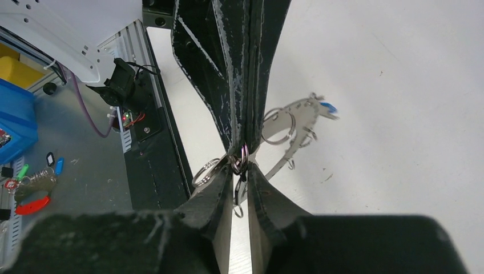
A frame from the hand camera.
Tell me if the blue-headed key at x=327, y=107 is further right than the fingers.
Yes.
